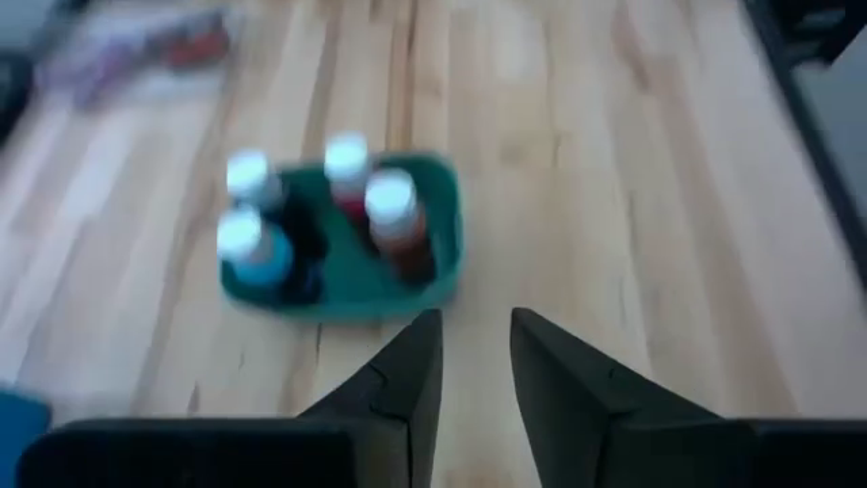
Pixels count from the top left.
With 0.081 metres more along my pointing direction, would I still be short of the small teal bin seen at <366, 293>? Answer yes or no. yes
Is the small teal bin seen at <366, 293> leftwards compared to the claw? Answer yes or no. yes
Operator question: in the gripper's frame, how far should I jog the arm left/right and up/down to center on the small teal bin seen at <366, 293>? 0.063 metres left, 0.085 metres down
